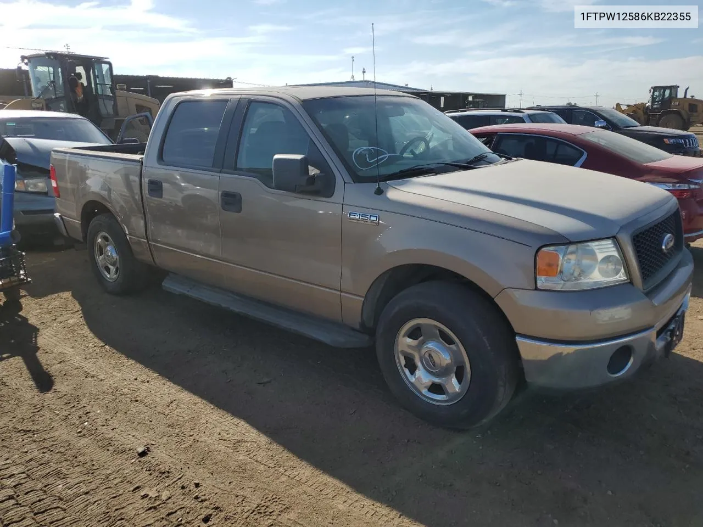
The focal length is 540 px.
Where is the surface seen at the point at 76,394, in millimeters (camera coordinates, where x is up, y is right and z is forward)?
(-891, -1865, 3688)

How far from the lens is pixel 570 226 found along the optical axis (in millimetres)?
2729

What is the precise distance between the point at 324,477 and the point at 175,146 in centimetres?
303

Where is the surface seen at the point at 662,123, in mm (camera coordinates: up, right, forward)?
(7304, 16229, 28453)

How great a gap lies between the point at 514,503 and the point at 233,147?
299 cm

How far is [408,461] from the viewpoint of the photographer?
2.94 m

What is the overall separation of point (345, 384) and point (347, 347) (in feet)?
1.38

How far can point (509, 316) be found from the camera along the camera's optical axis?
2.79m

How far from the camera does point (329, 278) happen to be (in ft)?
11.5

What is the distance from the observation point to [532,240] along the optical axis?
8.79 feet

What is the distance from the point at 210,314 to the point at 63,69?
12.9 metres

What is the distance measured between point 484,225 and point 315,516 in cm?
165

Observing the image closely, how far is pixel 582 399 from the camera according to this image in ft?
11.1

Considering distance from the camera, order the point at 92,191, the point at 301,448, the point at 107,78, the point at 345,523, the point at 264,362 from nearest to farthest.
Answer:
1. the point at 345,523
2. the point at 301,448
3. the point at 264,362
4. the point at 92,191
5. the point at 107,78

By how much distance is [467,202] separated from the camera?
299 centimetres

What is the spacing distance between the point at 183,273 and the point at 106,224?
118 centimetres

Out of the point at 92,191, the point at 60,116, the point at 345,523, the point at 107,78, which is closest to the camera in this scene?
the point at 345,523

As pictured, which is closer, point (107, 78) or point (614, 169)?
point (614, 169)

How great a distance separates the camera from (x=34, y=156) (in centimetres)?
731

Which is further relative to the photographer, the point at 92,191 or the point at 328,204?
the point at 92,191

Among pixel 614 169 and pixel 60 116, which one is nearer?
pixel 614 169

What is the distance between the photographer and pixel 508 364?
288 centimetres

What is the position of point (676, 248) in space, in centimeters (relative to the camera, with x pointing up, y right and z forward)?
(9, 206, 345)
